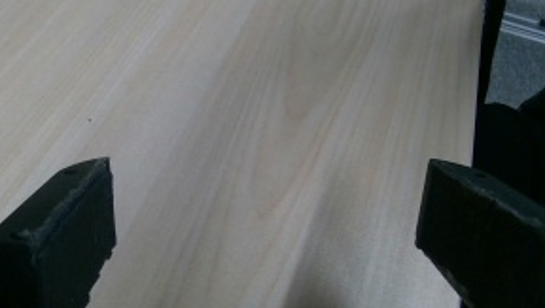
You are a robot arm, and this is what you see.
The surface at <303, 291> and the surface at <161, 119>: which of them is farther from the lens?
=> In this photo, of the surface at <303, 291> and the surface at <161, 119>, the more distant one is the surface at <161, 119>.
Is the surface at <413, 174> in excess of 200 millimetres from the lens? Return a boolean.
=> false
What distance separates the surface at <229, 144> from the surface at <413, 174>, in mm?
=> Between the surface at <229, 144> and the surface at <413, 174>, the distance is 69 millimetres.
Is the surface at <229, 144> farther from the camera than the surface at <538, 159>, or is it the other way around?
=> Looking at the surface at <229, 144> and the surface at <538, 159>, the one further back is the surface at <538, 159>.
Please report the distance between the lens and the surface at <470, 76>. Measure in mm.
=> The range from the camera to the surface at <470, 76> is 189 millimetres.
What's the depth to the surface at <263, 225>, in mm?
=> Looking through the camera, the surface at <263, 225> is about 139 millimetres away.
distance from the surface at <303, 291> to the surface at <538, 159>, in mm?
=> Between the surface at <303, 291> and the surface at <538, 159>, the distance is 202 millimetres.
